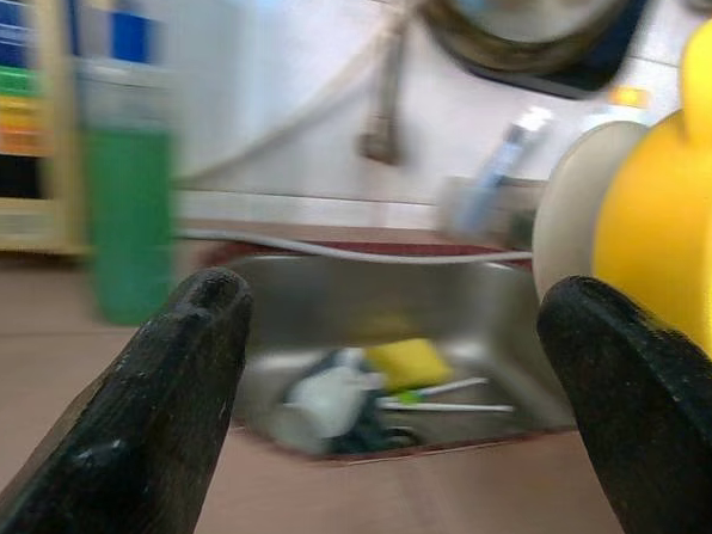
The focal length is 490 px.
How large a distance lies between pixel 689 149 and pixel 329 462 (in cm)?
20.2

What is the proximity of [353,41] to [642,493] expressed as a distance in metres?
0.57

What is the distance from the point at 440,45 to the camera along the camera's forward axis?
1.897ft

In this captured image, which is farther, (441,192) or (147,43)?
(441,192)

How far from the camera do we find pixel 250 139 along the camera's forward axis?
0.55 m

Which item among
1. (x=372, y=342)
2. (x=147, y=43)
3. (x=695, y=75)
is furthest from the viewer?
(x=372, y=342)

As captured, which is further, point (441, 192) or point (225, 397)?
point (441, 192)

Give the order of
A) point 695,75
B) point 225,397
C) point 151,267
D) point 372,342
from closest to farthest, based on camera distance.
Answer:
point 225,397
point 695,75
point 151,267
point 372,342

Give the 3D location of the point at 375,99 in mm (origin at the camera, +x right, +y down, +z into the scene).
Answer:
(24, -202, 580)

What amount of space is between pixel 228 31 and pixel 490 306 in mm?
447

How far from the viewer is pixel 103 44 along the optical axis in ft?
0.93

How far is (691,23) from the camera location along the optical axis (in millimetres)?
694

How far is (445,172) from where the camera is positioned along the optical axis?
65.4cm

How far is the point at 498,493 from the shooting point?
9.38 inches

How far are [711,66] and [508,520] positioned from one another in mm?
200

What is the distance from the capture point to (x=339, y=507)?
0.22 meters

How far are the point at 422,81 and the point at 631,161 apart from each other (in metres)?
0.50

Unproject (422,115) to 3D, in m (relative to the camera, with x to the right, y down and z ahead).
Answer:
(0.084, -0.194, 0.611)

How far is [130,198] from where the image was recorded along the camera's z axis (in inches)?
11.87

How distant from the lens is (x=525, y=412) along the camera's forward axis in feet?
1.84

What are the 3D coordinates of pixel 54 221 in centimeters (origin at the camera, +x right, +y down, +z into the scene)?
(-22.6, -3.4, 36.2)

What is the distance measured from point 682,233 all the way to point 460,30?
0.50 meters

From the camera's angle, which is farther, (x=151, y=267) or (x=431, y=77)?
(x=431, y=77)
